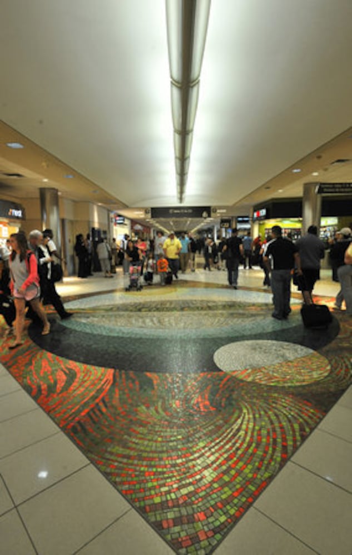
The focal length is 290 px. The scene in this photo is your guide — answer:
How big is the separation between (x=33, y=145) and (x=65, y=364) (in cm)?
467

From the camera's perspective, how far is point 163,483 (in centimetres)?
163

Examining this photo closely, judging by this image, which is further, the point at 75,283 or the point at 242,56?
the point at 75,283

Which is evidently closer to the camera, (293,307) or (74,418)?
(74,418)

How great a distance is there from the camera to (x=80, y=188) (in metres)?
10.1

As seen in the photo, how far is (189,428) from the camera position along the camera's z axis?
6.89 feet

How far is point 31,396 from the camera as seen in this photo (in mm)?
2598

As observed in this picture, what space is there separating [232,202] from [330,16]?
12.6m

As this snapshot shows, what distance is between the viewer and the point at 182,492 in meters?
1.56

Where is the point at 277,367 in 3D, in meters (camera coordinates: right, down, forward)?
(1.09, 0.97, 3.08)

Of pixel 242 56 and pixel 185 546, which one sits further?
pixel 242 56

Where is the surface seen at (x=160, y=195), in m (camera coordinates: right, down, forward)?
(-0.69, -3.61, 12.63)

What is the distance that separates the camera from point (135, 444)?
6.38 feet

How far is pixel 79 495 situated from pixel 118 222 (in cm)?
1803

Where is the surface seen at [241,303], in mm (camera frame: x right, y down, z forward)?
(1472, 593, 6441)

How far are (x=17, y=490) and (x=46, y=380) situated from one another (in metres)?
1.39

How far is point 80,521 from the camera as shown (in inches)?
54.8

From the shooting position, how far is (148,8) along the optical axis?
2564 mm

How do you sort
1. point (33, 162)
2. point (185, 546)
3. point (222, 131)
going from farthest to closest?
1. point (33, 162)
2. point (222, 131)
3. point (185, 546)

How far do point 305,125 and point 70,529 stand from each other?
6074 millimetres

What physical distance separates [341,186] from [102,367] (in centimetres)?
1005

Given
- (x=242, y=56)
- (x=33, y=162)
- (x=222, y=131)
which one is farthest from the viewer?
(x=33, y=162)

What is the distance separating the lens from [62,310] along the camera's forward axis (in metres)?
5.32
